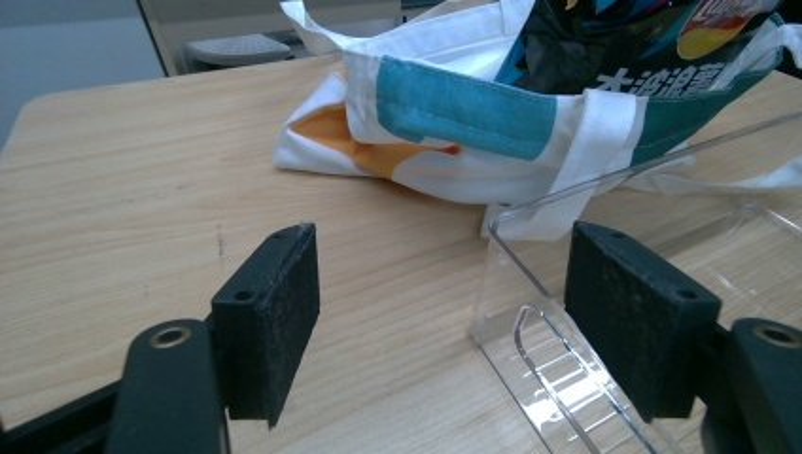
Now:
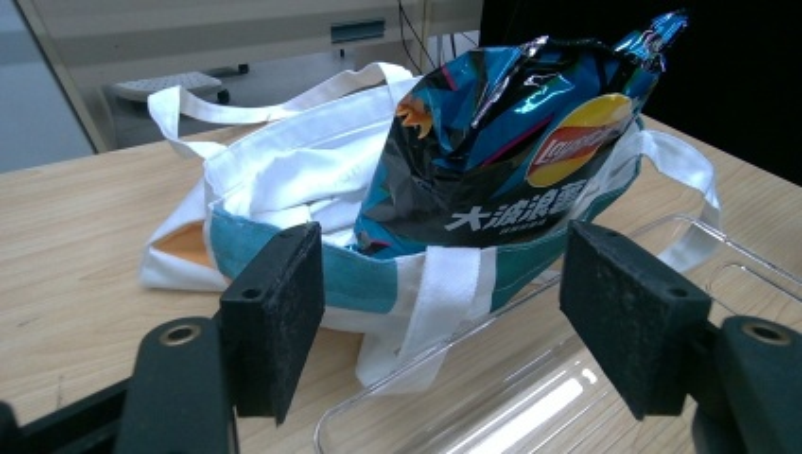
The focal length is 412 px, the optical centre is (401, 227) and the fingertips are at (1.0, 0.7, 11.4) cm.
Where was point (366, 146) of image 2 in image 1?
[473, 63]
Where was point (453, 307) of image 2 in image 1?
[609, 141]
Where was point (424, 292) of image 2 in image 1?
[585, 123]
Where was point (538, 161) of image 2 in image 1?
[696, 17]
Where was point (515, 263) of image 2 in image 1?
[662, 119]
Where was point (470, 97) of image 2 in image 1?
out of view
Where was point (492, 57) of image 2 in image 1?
out of view
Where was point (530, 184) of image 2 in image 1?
[677, 50]
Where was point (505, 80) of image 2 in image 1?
out of view
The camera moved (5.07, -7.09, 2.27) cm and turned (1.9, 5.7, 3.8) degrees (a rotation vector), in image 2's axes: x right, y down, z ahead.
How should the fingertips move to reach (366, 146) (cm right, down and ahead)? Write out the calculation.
In image 1: (473, 63)
Lens distortion: small
With the camera's turn undone = (473, 63) rotated by (-1.9, -5.7, -3.8) degrees = (420, 77)
Shift in y = 77 - 146 = -69 px
Pixels from centre = 77 - 227 = -150 px
Depth = (focal length × move down - pixels from centre × move ahead) / shift = (412 × (-7.09) - (-150) × 2.27) / (-69) = (-2921.08 - (-340.5)) / (-69) = -2580.58 / (-69) = 37.4 cm
Right of the camera = (x - centre x) × depth / focal length = (366 - 401) × 37.4 / 412 = -3.2 cm
Down from the camera = (y - centre y) × depth / focal length = (146 - 227) × 37.4 / 412 = -7.4 cm
From the fingertips = (right, down, depth) - fingertips = (-3.2, -7.4, 37.4) - (1.0, 0.7, 11.4) = (-4.2, -8.1, 26.0) cm
Would the fingertips close on that exact spot? no
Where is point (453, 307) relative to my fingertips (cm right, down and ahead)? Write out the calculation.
In image 1: (609, 141)
Lens distortion: small
With the camera's turn undone = (609, 141) rotated by (-1.9, -5.7, -3.8) degrees = (553, 147)
Shift in y = 147 - 307 = -160 px
Pixels from centre = 147 - 227 = -80 px
Depth = (focal length × move down - pixels from centre × move ahead) / shift = (412 × (-7.09) - (-80) × 2.27) / (-160) = (-2921.08 - (-181.6)) / (-160) = -2739.48 / (-160) = 17.1 cm
Right of the camera = (x - centre x) × depth / focal length = (453 - 401) × 17.1 / 412 = 2.2 cm
Down from the camera = (y - centre y) × depth / focal length = (307 - 227) × 17.1 / 412 = 3.3 cm
From the fingertips = (right, down, depth) - fingertips = (2.2, 3.3, 17.1) - (1.0, 0.7, 11.4) = (1.2, 2.6, 5.7) cm
Would the fingertips close on that exact spot? no
